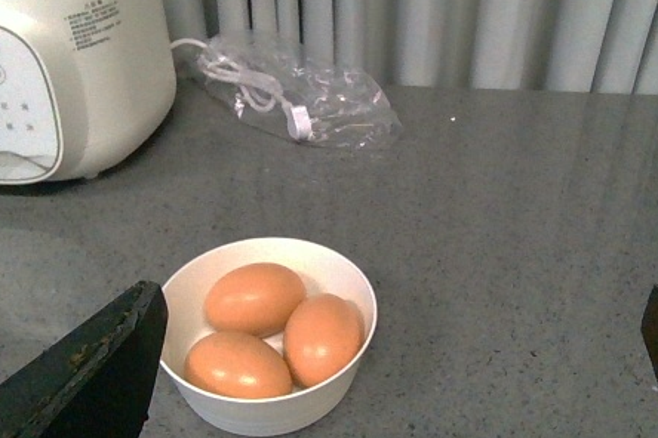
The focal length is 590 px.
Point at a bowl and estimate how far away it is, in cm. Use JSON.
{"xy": [326, 271], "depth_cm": 35.3}
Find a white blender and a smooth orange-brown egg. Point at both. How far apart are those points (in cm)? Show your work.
White blender: at (24, 64), depth ≈ 40.2 cm
Smooth orange-brown egg: at (231, 364), depth ≈ 28.4 cm
Offset in the image plane ≈ 23.4 cm
Depth offset = 40.2 − 28.4 = 11.8 cm
Distance = √(offset in the image plane² + depth offset²) = √(23.4² + 11.8²) = 26.2 cm
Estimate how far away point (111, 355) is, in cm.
8.1
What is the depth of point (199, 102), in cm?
64.8
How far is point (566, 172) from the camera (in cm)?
53.3
